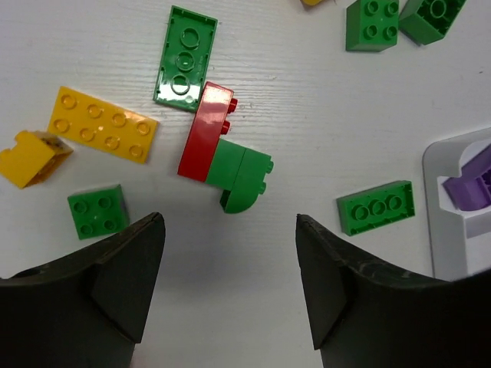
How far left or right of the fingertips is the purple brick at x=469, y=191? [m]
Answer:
right by 0.201
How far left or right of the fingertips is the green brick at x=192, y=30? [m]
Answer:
left by 0.028
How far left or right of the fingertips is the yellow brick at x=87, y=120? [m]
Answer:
left by 0.094
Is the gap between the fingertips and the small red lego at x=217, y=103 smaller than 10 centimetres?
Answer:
Yep.
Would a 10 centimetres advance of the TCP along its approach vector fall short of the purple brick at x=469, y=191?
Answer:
Nope.
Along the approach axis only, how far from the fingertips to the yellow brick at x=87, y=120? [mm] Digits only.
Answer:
75
